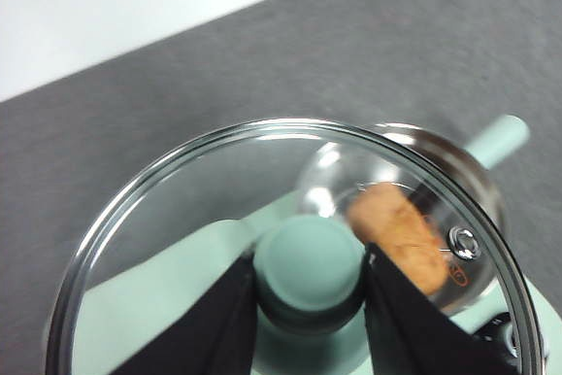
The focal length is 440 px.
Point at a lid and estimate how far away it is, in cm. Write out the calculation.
Position in the image: (161, 225)
Opposite edges: (78, 251), (511, 255)
Size in the image = √((511 - 78)² + (255 - 251)²) = 433 px
True size ≈ 15.0 cm
Distance = focal length · true size / size in the image = 440 · 15.0 / 433 = 15.2 cm
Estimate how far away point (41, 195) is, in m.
0.469
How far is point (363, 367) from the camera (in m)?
0.124
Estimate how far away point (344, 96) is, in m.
0.557
